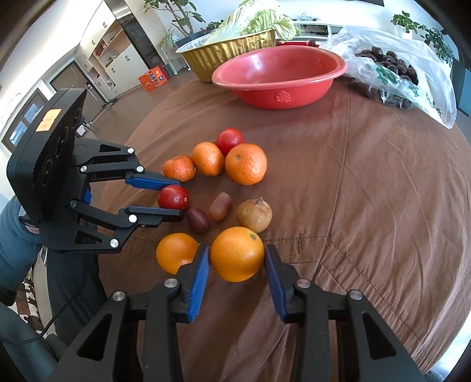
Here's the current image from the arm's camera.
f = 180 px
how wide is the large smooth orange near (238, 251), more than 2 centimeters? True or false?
True
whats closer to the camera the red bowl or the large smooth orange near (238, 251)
large smooth orange
